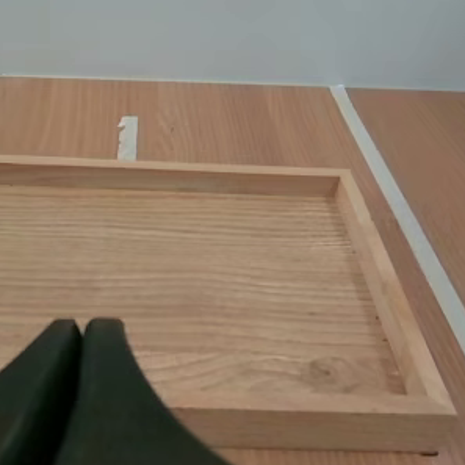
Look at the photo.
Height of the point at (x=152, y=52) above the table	24 millimetres
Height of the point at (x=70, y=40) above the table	31 millimetres
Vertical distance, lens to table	218 millimetres
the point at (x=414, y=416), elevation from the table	22 millimetres
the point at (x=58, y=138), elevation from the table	0 millimetres
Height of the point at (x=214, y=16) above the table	54 millimetres
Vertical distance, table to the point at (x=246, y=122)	0 millimetres
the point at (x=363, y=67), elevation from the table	17 millimetres
